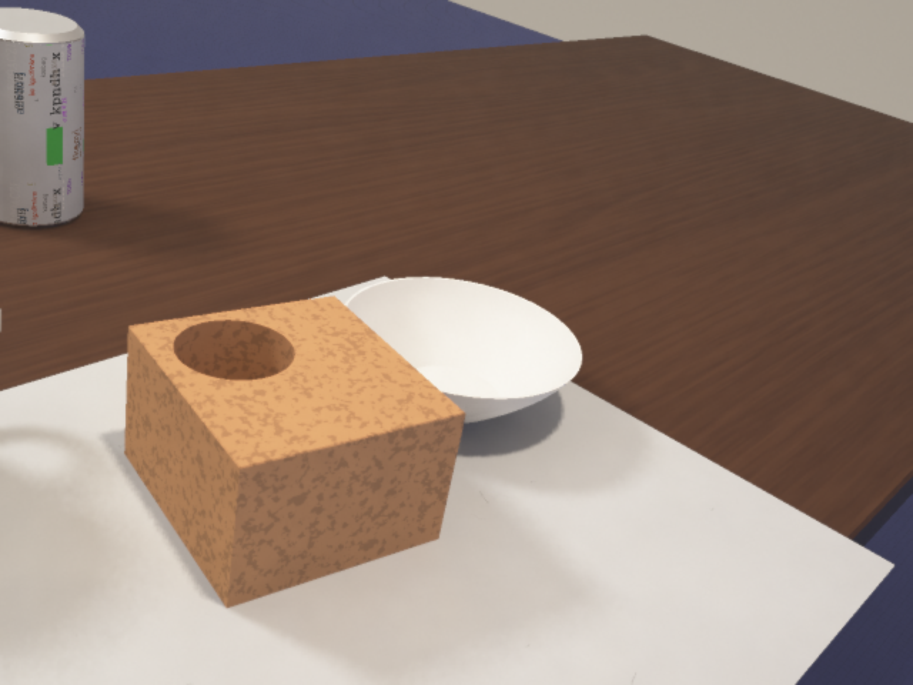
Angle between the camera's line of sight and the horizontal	28°
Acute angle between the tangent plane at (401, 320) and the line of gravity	44°
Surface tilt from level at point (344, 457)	90°
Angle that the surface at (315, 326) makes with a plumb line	90°
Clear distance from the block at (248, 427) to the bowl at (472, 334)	1.0cm
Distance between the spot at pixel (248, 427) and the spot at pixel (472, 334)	22.5cm
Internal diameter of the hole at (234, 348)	5.0cm
